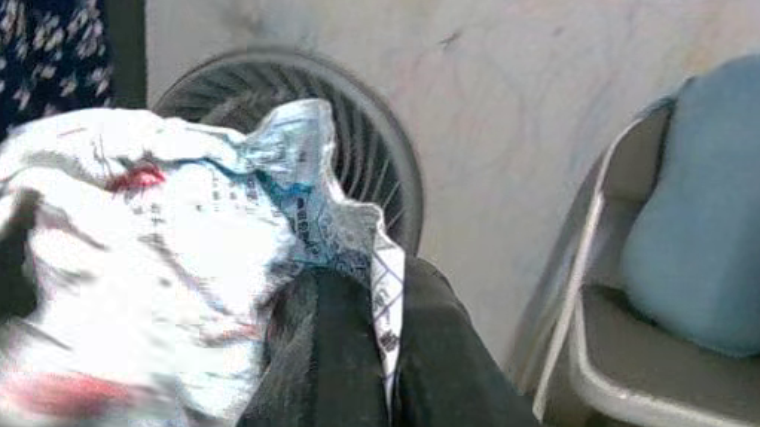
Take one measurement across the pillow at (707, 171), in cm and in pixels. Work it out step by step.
Physical span ≈ 41.6 cm
Endpoints: (707, 73), (707, 347)
Span in pixels = 347 - 73 = 274 px
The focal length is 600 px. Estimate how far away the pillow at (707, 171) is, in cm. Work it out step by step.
Depth = focal length · physical span / span in pixels = 600 · 41.6 / 274 = 91.1 cm
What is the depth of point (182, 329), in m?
0.101
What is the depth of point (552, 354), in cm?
93.1
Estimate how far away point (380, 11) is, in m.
1.072
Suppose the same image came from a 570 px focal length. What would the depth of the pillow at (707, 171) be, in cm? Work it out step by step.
Depth = focal length · physical span / span in pixels = 570 · 41.6 / 274 = 86.5 cm
